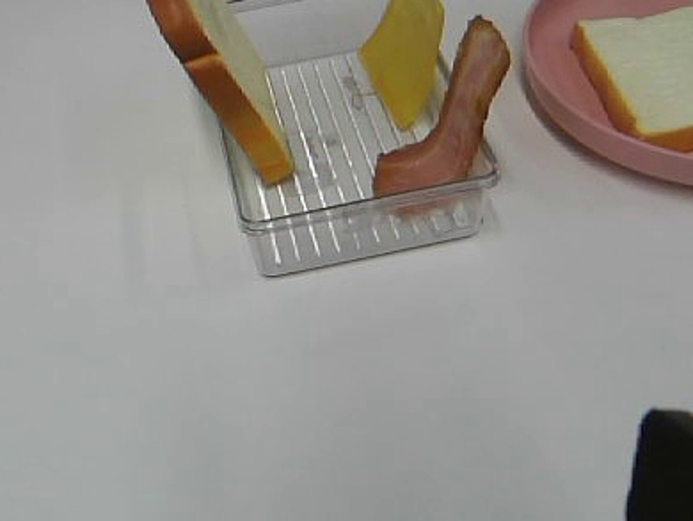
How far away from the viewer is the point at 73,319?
446mm

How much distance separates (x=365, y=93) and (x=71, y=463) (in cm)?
28.8

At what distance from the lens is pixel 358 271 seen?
1.521ft

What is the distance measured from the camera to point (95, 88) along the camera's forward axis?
56.3 cm

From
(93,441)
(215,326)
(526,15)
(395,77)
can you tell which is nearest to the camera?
(93,441)

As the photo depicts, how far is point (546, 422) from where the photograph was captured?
0.406 metres

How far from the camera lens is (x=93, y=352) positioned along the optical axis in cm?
43.3

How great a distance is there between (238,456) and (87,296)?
127 mm

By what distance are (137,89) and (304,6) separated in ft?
0.395

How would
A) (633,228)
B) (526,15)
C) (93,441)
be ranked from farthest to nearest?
(526,15)
(633,228)
(93,441)

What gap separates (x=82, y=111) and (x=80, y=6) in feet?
0.381

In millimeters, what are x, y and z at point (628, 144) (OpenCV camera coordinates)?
(149, -62, 481)

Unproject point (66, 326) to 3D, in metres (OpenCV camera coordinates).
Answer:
(-0.144, 0.034, 0.443)

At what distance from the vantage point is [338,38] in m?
0.572

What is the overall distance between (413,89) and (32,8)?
298mm

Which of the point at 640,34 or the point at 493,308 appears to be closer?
the point at 493,308

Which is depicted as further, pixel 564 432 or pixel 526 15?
pixel 526 15

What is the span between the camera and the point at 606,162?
0.509 meters

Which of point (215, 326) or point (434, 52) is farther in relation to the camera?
point (434, 52)

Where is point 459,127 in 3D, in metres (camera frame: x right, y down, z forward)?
(0.058, -0.069, 0.460)

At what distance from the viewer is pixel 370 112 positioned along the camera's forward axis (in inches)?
21.28

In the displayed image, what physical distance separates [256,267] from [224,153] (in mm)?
65

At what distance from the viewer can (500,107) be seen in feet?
1.775
